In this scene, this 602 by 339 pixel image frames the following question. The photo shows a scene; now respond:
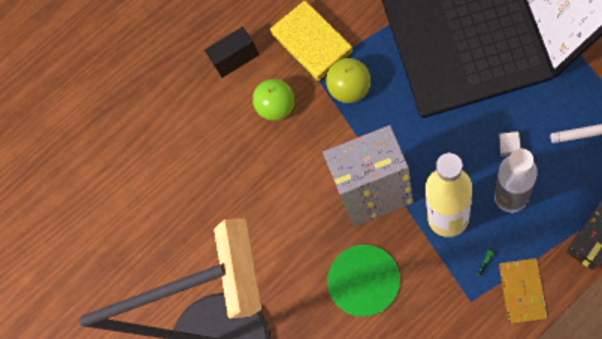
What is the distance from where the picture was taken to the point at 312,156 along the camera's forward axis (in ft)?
4.056

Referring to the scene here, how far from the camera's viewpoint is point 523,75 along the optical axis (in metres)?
1.207

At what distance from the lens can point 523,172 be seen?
101.7 centimetres

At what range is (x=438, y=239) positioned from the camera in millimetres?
1162

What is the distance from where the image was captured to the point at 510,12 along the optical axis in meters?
1.243

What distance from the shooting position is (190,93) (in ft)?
4.272

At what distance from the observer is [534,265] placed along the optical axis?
3.696 ft

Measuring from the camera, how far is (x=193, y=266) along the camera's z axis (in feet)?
3.978
